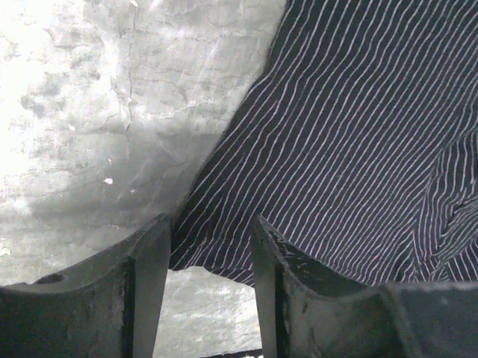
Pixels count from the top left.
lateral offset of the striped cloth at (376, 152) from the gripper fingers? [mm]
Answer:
92 mm right
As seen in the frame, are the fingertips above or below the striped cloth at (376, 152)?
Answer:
below
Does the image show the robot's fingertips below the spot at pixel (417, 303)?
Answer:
no
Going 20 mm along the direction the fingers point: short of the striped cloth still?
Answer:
yes
